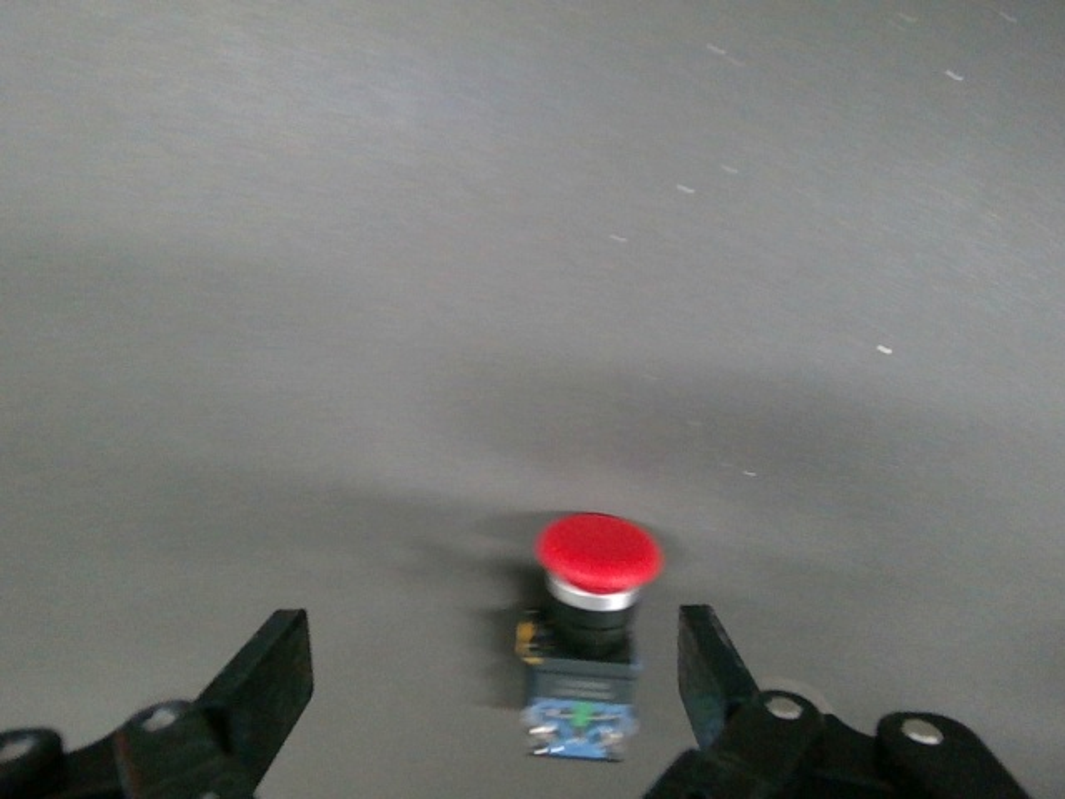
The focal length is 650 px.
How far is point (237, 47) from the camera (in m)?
0.188
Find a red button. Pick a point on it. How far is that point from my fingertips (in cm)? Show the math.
Where the fingertips would meet: at (497, 650), depth ~ 16.4 cm
Red button: at (601, 553), depth ~ 20.3 cm
Ahead = object depth - fingertip depth = 20.3 - 16.4 = 3.9 cm
Right of the fingertips ~ 3.0 cm
Down from the fingertips ~ -1.6 cm
Distance = sqrt(ahead**2 + right**2 + down**2) = sqrt(3.9**2 + 3.0**2 + (-1.6)**2) = 5.2 cm
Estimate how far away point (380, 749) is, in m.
0.250
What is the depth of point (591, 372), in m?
0.211
